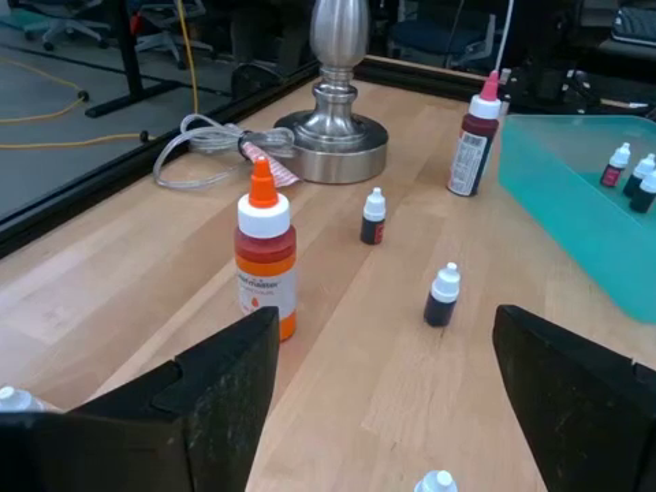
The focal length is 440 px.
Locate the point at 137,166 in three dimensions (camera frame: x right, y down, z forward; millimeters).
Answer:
(-185, -78, 440)

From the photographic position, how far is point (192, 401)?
61mm

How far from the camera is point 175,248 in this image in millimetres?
361

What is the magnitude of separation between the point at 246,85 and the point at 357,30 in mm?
281

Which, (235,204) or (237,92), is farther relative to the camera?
(237,92)

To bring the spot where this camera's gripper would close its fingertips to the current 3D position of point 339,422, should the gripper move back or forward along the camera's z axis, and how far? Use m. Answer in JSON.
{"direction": "forward", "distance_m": 0.134}

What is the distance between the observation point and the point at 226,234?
378 millimetres

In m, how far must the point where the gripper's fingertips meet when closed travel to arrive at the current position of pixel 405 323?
0.20

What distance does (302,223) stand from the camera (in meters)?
0.40

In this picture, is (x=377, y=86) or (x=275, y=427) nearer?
(x=275, y=427)

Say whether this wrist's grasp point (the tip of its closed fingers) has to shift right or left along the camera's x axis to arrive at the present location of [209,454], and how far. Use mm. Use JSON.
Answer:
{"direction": "left", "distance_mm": 33}

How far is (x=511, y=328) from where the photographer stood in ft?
0.31

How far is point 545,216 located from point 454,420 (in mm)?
243

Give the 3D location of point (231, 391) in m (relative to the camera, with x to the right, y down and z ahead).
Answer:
(-0.016, 0.024, 0.073)

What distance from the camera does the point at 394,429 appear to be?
9.47 inches

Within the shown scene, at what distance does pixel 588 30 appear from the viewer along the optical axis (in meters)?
0.58

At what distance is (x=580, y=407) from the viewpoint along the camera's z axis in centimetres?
7.1

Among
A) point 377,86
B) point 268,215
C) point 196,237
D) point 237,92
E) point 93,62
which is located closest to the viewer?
point 268,215

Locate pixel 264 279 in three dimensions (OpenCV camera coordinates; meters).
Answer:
(-0.035, 0.019, 0.249)

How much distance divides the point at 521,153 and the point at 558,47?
308mm

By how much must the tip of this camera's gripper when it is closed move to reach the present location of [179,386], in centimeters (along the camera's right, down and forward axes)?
(-3.7, 0.0, -4.3)

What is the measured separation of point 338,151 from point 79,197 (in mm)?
235

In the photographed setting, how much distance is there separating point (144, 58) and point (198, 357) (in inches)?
164.99

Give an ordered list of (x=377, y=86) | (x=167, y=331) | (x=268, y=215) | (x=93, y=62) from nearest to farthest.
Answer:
1. (x=268, y=215)
2. (x=167, y=331)
3. (x=377, y=86)
4. (x=93, y=62)

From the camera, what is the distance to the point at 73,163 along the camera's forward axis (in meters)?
2.32

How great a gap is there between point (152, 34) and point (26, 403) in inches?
161.84

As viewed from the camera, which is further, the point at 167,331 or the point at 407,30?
the point at 407,30
